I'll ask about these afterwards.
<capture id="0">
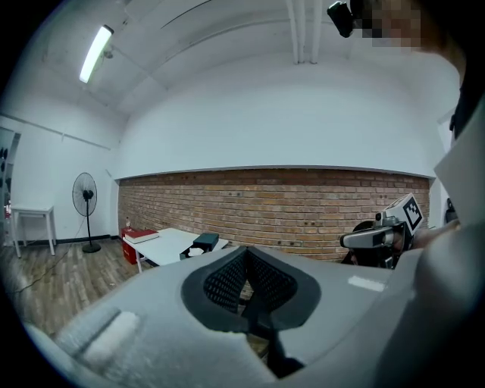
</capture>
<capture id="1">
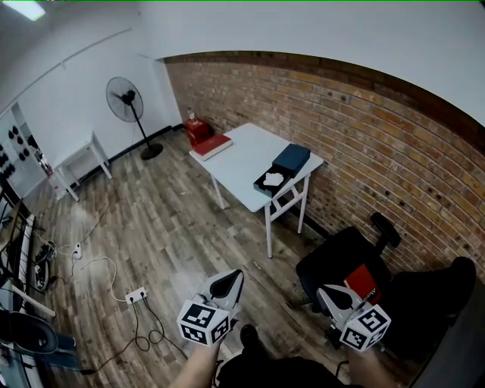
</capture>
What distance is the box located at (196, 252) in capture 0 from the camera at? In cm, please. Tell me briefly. Around 68.0 centimeters.
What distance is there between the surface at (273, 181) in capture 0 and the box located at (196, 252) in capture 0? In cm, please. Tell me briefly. Around 81.7 centimeters.
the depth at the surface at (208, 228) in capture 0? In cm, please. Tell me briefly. 111.7 centimeters from the camera.
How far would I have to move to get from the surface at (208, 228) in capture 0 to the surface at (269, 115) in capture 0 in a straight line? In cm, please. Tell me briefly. Somewhere around 121.7 centimeters.
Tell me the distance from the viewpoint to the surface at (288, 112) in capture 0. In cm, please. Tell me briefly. 81.9 centimeters.
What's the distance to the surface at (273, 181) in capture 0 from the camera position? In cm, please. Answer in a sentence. It's 97.3 centimeters away.
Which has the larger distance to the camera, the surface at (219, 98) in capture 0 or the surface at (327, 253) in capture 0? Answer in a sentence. The surface at (219, 98) in capture 0 sits farther back.
